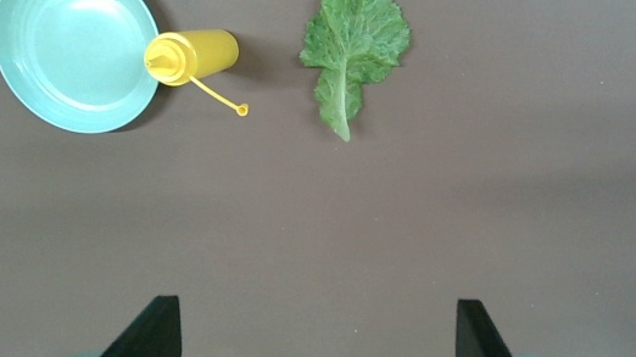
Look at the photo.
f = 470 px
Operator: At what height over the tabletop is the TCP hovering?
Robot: 16.2 inches
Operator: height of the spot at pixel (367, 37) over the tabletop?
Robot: 0.6 inches
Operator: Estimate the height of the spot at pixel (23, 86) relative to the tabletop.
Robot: 0.7 inches
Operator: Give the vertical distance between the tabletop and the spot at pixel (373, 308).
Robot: 0.0 inches
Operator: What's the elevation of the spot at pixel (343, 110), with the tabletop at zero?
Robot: 1.4 inches
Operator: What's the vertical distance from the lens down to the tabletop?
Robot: 21.8 inches
